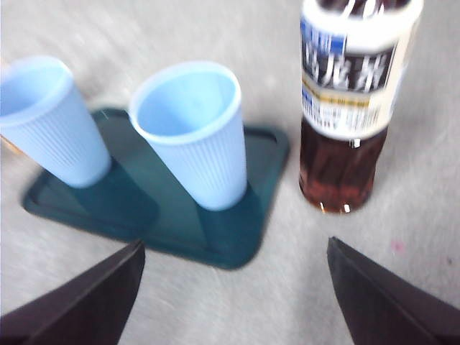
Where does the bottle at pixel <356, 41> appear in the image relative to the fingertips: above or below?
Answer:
In the image, the bottle at pixel <356, 41> is above the fingertips.
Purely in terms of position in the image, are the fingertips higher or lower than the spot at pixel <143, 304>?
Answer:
The fingertips are higher in the image.
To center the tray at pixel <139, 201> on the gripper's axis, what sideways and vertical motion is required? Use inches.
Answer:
To center the tray at pixel <139, 201> on the tool axis, the gripper moves 3.8 inches to the left and 2.8 inches down.
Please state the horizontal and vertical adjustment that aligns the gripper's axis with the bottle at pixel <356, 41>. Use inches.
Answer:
Go 2.2 inches to the right and 2.9 inches up.
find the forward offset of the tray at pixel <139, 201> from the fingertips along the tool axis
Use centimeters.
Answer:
About 18.5 centimeters, forward only.
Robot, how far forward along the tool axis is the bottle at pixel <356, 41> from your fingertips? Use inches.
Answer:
That'd be 2.4 inches.
